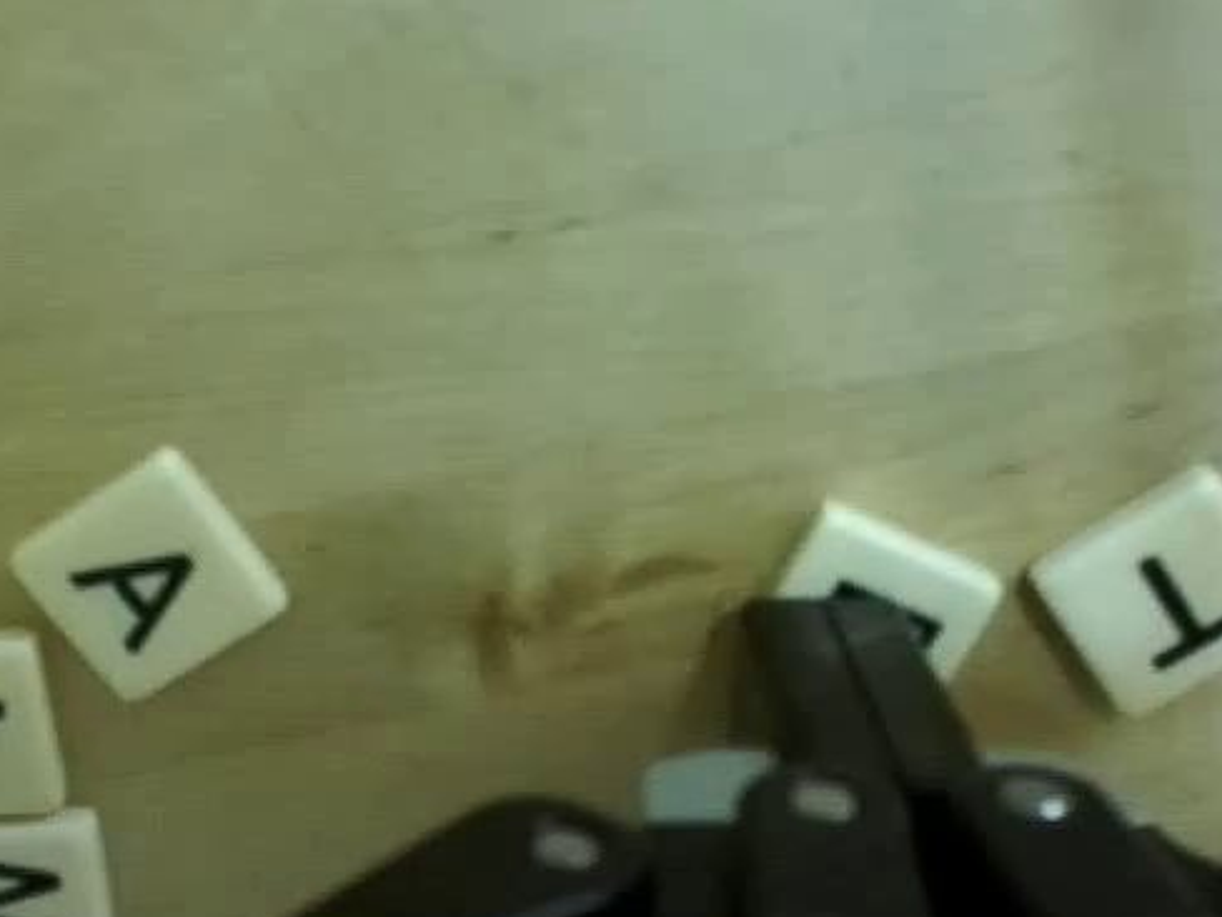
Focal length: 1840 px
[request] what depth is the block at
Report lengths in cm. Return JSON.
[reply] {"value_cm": 16.8}
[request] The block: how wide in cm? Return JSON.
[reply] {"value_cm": 2.0}
